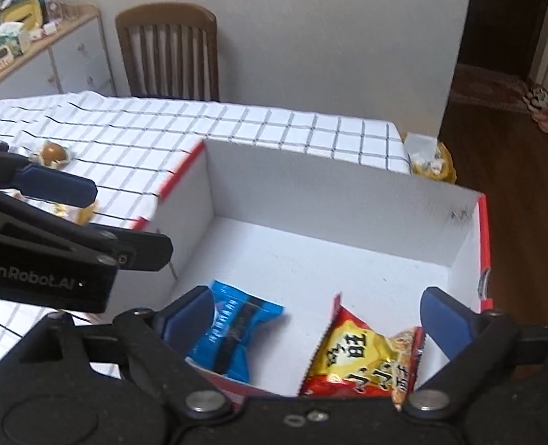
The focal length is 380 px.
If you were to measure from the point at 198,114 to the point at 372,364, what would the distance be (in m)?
0.491

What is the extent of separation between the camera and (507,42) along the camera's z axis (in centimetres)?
220.6

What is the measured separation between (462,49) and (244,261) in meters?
2.749

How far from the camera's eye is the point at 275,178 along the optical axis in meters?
0.371

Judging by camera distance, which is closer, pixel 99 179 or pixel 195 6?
pixel 99 179

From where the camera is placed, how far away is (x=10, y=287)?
0.092 metres

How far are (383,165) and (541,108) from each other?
90.89 inches

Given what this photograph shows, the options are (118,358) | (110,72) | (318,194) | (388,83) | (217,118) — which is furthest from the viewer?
(110,72)

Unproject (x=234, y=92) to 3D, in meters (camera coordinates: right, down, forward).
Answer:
(-0.151, -0.469, 1.325)

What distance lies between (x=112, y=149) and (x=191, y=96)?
0.800m

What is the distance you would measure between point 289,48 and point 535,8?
2222mm

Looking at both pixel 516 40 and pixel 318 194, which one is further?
pixel 516 40

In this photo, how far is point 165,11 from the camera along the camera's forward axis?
108.1 cm

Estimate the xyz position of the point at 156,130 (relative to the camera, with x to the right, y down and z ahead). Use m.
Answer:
(-0.191, -0.144, 0.578)

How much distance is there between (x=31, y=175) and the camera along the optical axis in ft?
0.577

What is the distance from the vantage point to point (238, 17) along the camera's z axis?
111.6 centimetres

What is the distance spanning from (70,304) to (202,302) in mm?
46

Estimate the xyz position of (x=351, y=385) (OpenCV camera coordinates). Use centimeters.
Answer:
(5.1, 11.2, 24.0)

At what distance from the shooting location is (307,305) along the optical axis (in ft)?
1.162

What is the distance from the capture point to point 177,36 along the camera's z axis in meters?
1.166

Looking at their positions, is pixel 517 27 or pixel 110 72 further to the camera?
pixel 517 27

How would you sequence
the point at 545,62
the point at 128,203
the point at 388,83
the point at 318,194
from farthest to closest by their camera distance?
the point at 545,62 > the point at 388,83 > the point at 128,203 > the point at 318,194

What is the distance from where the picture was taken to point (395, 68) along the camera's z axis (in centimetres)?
114.6
